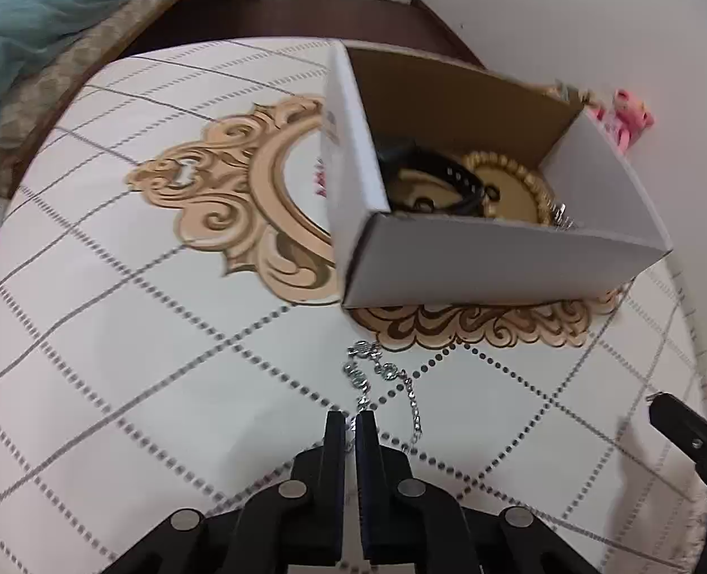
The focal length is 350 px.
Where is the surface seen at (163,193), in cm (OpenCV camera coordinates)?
(-10.7, -5.7, 17.1)

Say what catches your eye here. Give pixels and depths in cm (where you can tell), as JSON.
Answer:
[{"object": "chain", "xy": [378, 371]}, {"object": "box", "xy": [491, 263], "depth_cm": 12.7}]

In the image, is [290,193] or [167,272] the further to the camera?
[290,193]

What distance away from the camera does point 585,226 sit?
202 millimetres

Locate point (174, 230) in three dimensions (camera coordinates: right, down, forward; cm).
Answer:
(-9.2, -3.2, 16.2)

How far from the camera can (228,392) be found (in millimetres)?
132

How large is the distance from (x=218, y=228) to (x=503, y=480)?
18.8 centimetres

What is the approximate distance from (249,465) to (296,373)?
44mm

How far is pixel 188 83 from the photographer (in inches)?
8.89

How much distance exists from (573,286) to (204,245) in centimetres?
19.7

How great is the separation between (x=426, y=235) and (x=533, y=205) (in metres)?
0.162

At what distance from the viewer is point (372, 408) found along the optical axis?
5.50 inches

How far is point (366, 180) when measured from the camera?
99 mm

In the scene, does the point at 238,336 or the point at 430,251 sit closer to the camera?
the point at 430,251

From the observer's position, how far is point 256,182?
0.184m

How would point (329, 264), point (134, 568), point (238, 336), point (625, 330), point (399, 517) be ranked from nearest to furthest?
1. point (134, 568)
2. point (399, 517)
3. point (238, 336)
4. point (329, 264)
5. point (625, 330)

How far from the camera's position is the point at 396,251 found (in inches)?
4.47

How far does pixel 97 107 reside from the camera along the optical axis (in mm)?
203
